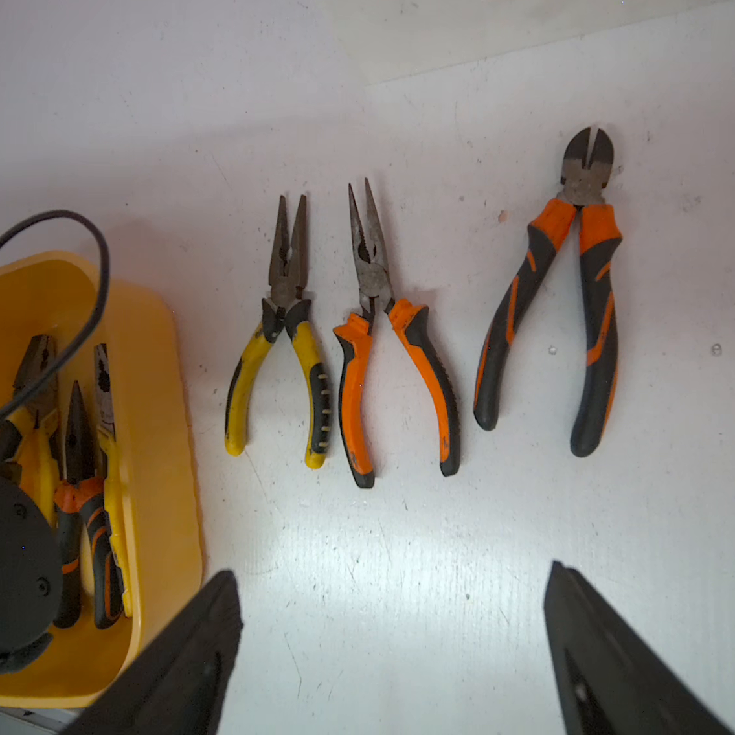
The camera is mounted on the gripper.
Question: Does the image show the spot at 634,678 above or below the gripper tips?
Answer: The spot at 634,678 appears below the gripper tips in the image.

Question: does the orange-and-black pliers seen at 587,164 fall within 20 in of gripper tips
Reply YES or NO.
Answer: YES

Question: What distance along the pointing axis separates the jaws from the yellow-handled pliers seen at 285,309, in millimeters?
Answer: About 199 mm.

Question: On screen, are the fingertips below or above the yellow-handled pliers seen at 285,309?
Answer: The fingertips appear below the yellow-handled pliers seen at 285,309 in the photo.

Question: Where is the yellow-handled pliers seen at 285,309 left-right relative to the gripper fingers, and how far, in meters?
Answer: About 0.080 m to the left.

